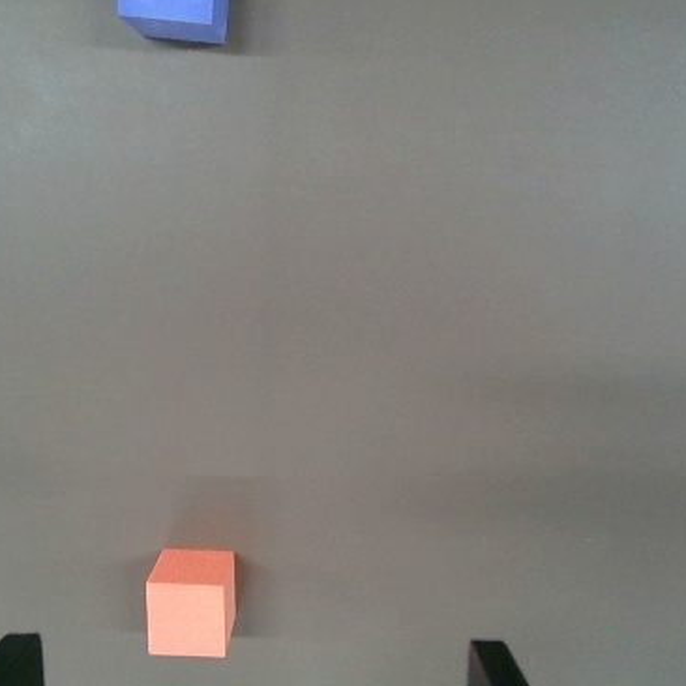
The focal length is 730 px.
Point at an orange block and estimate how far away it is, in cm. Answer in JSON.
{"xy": [190, 583], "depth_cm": 55.7}
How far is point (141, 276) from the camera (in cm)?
54.8
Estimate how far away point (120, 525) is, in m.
0.602
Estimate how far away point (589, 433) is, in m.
0.571
